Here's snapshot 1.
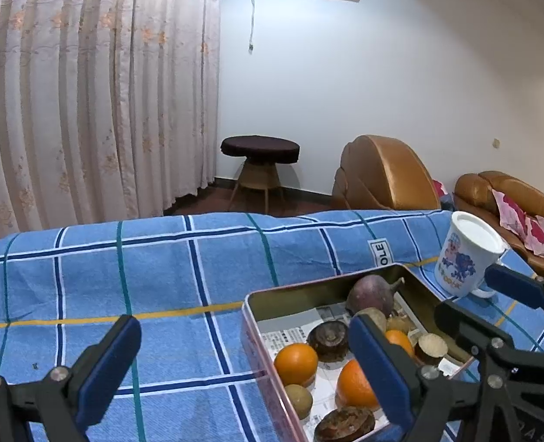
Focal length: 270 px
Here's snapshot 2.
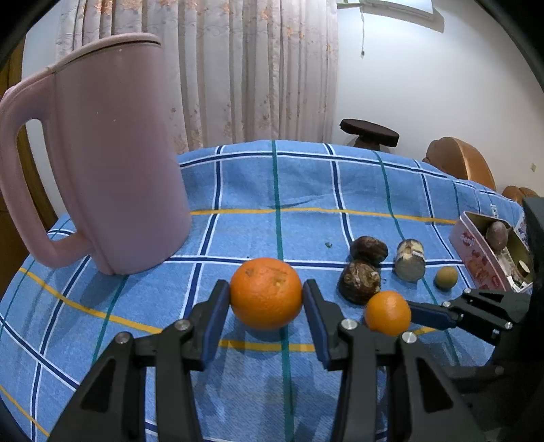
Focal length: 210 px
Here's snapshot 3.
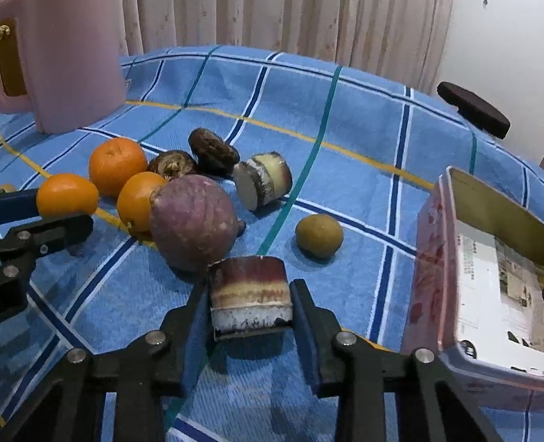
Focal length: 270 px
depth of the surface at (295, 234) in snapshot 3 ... 0.163 m
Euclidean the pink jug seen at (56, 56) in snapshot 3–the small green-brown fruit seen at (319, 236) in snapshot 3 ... 0.320 m
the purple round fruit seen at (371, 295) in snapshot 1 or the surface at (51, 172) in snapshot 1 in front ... The purple round fruit seen at (371, 295) in snapshot 1
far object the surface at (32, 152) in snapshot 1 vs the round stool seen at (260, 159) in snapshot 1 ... The round stool seen at (260, 159) in snapshot 1
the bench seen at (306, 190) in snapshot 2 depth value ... 0.250 m
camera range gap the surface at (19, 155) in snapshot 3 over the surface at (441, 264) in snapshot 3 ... 0.082 m
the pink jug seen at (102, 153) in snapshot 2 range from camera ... 0.107 m
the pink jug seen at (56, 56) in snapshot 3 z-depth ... 0.178 m
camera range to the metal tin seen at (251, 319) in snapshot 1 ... 0.191 m
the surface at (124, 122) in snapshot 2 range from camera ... 0.108 m
